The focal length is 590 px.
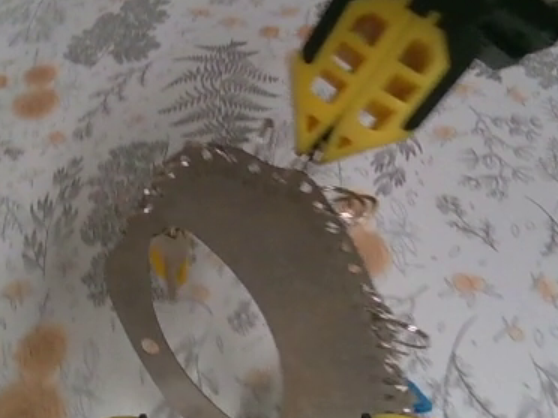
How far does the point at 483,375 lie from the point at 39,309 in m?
0.265

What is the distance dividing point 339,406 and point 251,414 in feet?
0.257

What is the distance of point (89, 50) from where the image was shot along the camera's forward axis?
54.3cm

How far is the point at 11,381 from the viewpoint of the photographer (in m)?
0.322

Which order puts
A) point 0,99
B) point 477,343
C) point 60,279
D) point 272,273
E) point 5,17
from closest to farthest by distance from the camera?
point 272,273
point 477,343
point 60,279
point 0,99
point 5,17

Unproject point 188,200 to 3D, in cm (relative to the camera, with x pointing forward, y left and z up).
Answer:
(22.5, 3.5, 0.3)

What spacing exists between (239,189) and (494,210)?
0.248 metres

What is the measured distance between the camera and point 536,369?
1.066 feet

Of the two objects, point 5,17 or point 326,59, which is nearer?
point 326,59

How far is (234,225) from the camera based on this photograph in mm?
223

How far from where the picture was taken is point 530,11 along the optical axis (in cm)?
21.2

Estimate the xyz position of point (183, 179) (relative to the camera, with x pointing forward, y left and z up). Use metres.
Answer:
(0.221, 0.036, 0.011)

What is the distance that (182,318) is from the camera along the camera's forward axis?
0.349m

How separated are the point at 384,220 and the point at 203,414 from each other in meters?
0.179

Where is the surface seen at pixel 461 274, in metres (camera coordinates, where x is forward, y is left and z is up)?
(0.368, -0.113, -0.041)

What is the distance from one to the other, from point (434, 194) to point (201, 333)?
0.189 m

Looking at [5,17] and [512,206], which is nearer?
[512,206]

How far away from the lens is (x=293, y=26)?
561 millimetres

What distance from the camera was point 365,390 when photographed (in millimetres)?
232

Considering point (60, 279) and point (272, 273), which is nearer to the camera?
point (272, 273)

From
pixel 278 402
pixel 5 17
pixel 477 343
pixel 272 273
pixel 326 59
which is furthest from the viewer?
pixel 5 17

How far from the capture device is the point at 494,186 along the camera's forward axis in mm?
418

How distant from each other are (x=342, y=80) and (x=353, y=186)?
220mm
